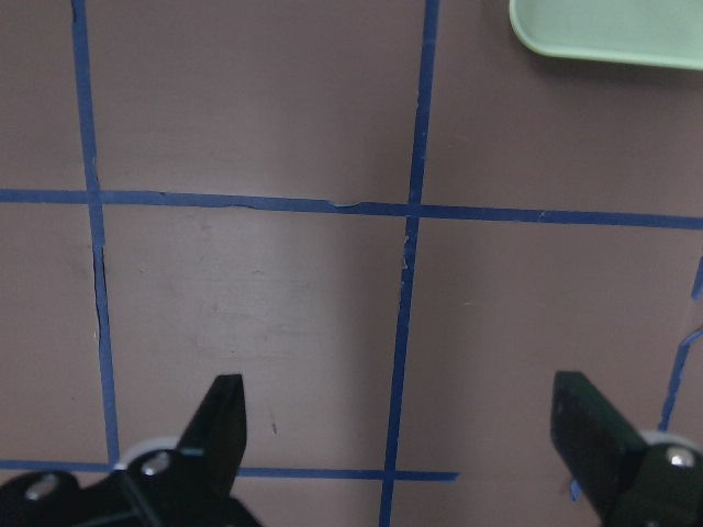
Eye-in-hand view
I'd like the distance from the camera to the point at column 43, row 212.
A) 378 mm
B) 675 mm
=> A)
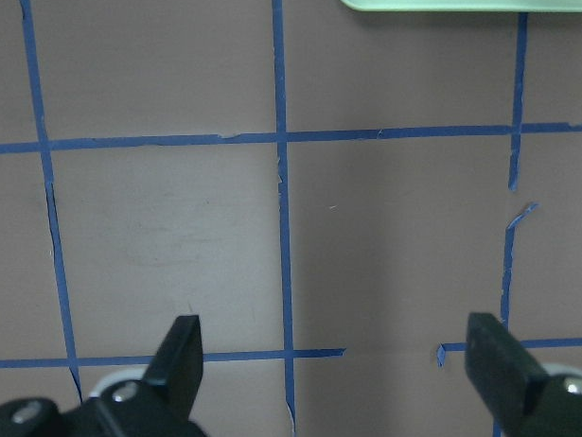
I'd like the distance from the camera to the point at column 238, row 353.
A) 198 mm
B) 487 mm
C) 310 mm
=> B)
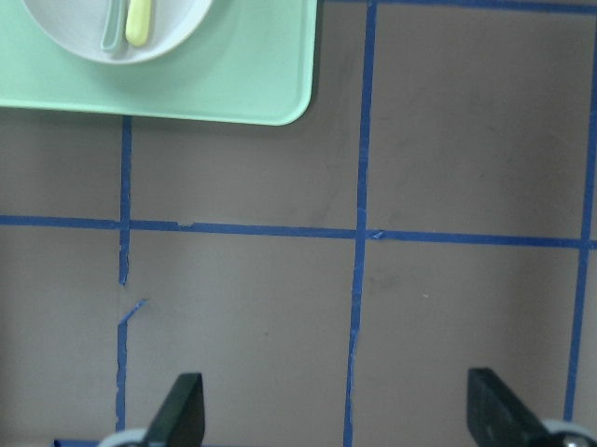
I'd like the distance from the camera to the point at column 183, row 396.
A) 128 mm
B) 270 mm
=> A)
